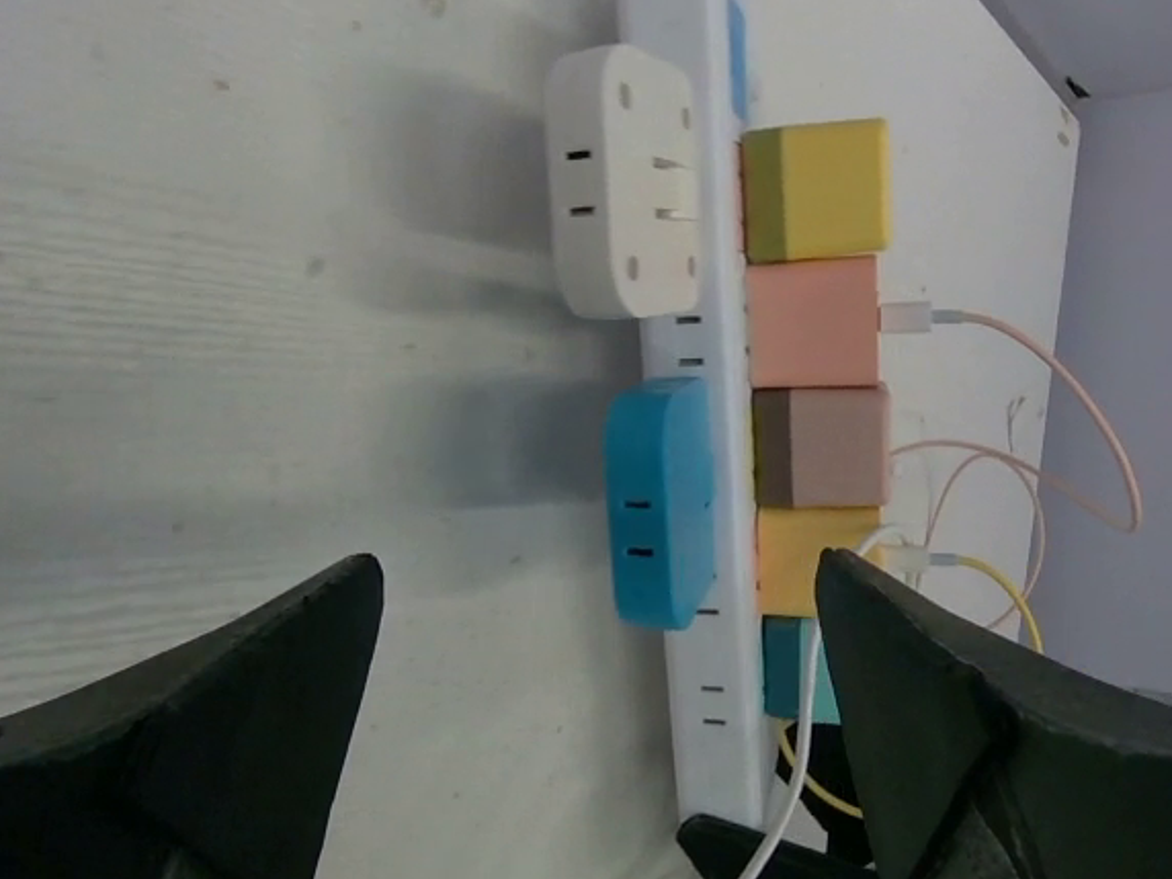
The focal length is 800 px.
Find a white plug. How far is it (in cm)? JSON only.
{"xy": [619, 105], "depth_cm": 19.0}
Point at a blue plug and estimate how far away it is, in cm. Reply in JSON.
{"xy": [656, 433], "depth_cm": 20.6}
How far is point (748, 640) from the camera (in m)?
0.27
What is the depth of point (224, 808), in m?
0.09
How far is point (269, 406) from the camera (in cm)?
19.9
